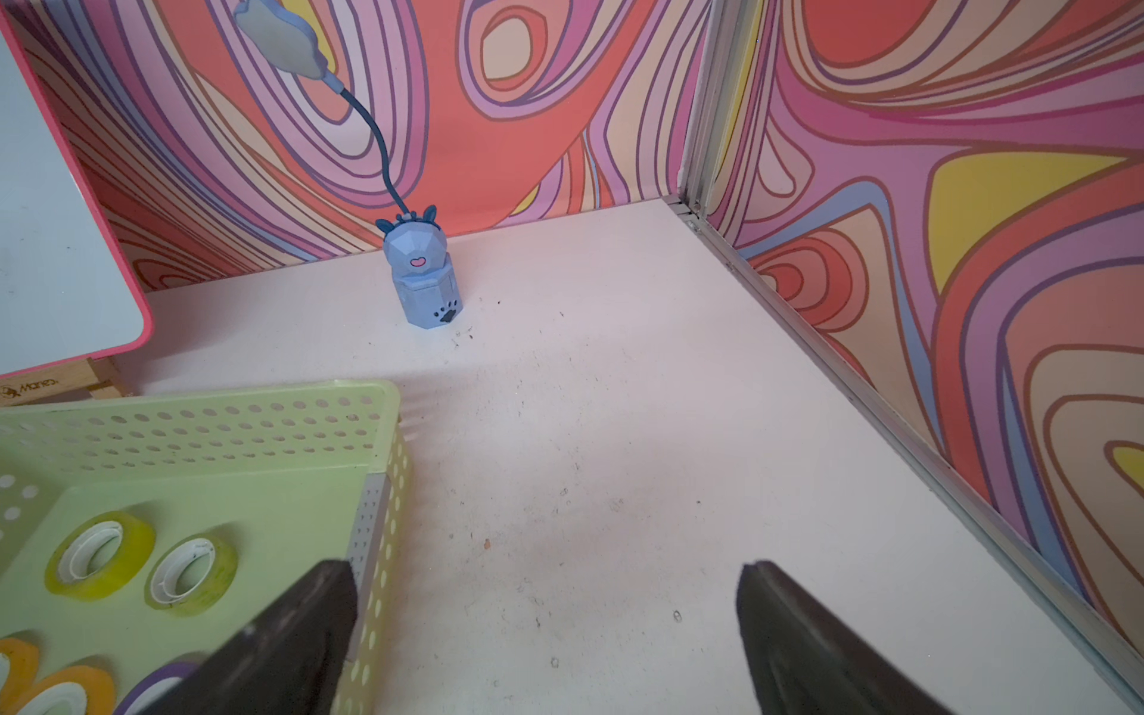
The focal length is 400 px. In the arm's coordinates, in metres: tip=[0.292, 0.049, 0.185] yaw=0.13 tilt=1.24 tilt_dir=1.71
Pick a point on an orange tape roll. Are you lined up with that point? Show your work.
Orange tape roll: at (81, 689)
Going straight down, the gripper lands at: (566, 697)
Gap right in the picture ≈ -0.273 m
Gap up in the picture ≈ 0.001 m
Picture right, in the arm's axes = (cos(yaw), sin(yaw)) = (cos(0.13), sin(0.13)) = (0.992, 0.130)
Picture up, in the arm's axes = (-sin(yaw), cos(yaw)) = (-0.130, 0.992)
Move = gap right * picture right + gap up * picture up = -0.273 * (0.992, 0.130) + 0.001 * (-0.130, 0.992) = (-0.271, -0.034) m
Goal = tip + move = (0.292, 0.049) + (-0.271, -0.034) = (0.021, 0.015) m
Distance to move = sqrt((-0.271)^2 + (-0.034)^2) = 0.273 m
Lined up (within 0.02 m)? 0.273 >= 0.02, so no
